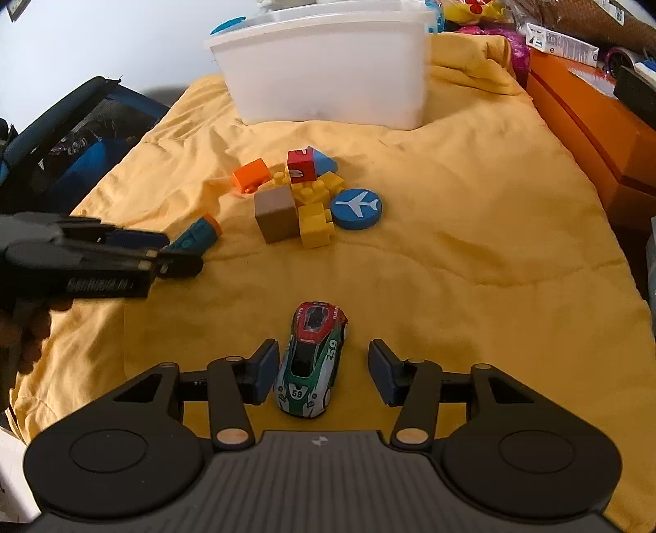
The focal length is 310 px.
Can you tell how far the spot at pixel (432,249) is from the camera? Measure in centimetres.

19.9 cm

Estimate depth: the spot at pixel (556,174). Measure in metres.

0.219 m

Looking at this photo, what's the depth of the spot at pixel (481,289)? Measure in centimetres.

17.3 cm

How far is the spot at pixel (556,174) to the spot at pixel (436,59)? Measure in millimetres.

292 mm

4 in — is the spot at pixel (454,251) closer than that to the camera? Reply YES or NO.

NO

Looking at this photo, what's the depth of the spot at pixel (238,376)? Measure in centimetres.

9.2 cm

